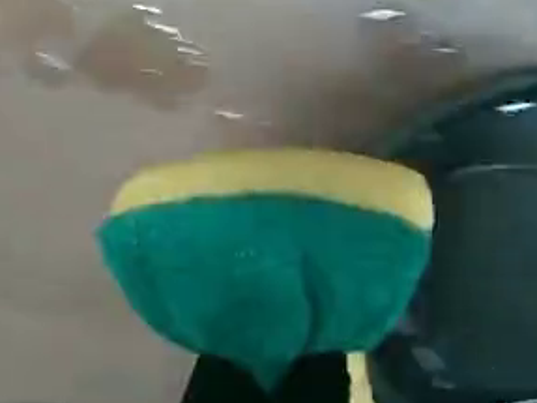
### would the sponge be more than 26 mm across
yes

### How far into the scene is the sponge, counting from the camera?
around 138 mm

